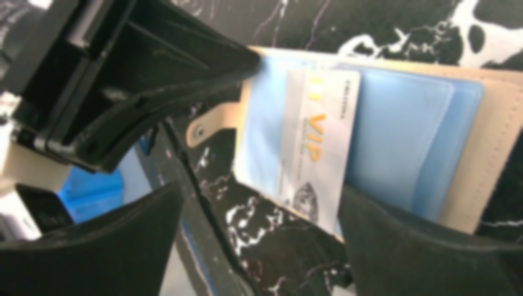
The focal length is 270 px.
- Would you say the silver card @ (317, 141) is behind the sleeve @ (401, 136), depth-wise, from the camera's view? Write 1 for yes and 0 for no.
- 1
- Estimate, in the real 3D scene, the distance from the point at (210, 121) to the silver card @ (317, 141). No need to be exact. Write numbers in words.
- Ninety millimetres.
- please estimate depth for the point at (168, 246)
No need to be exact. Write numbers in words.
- One hundred twenty-five millimetres.
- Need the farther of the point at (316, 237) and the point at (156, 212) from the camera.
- The point at (316, 237).
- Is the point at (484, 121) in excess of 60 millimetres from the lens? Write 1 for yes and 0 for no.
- 1
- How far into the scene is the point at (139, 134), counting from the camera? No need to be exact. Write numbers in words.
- One hundred sixty-four millimetres.
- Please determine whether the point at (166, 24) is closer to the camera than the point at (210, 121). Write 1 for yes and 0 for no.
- 1
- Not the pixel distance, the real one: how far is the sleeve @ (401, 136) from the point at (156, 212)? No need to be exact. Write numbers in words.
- One hundred nine millimetres.
